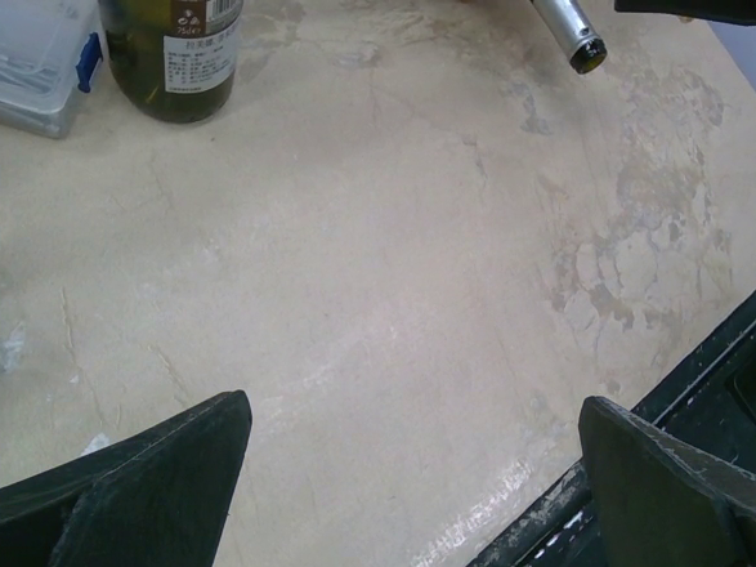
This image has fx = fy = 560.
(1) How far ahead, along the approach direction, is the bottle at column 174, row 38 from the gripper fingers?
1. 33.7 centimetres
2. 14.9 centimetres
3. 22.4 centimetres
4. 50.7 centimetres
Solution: 3.
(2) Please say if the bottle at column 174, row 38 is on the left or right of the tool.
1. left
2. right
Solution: 1.
